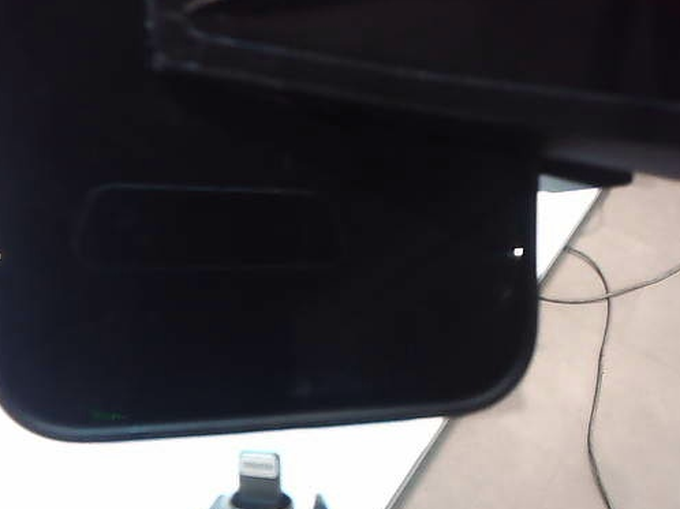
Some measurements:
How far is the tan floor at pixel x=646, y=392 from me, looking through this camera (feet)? about 5.0 feet
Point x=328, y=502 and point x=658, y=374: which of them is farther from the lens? point x=658, y=374
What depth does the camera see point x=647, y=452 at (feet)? about 4.6 feet
